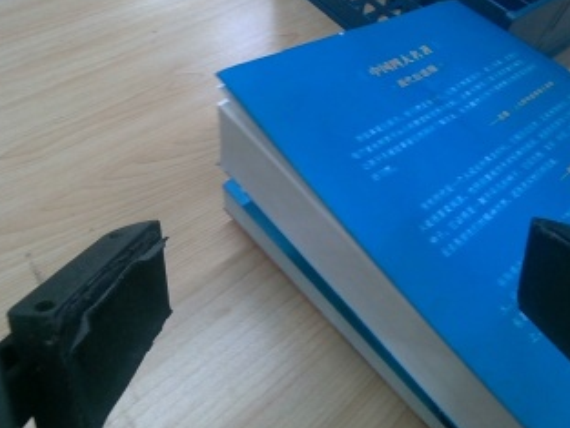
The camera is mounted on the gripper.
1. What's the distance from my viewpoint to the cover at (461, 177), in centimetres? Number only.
15.7
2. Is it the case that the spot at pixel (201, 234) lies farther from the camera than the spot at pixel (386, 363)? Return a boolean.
true
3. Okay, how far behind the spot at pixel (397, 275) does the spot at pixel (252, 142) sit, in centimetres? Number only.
3.1
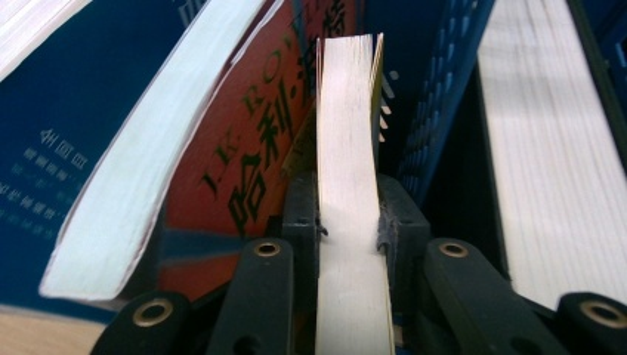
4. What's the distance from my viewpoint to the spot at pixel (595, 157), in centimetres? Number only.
9.8
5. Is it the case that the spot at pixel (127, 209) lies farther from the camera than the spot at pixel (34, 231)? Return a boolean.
false
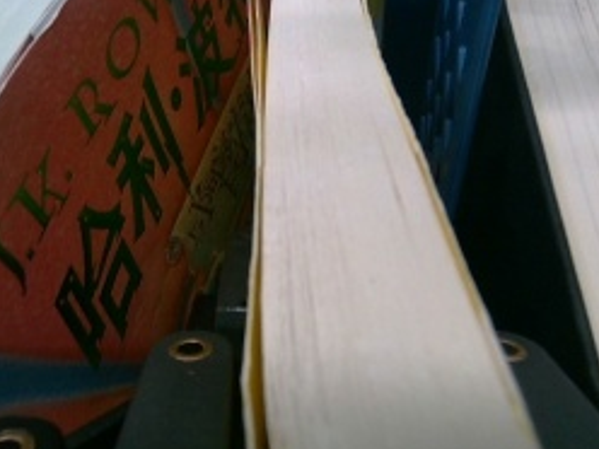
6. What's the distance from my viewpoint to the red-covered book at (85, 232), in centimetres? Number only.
8.1
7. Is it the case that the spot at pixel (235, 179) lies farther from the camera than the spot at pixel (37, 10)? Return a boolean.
true
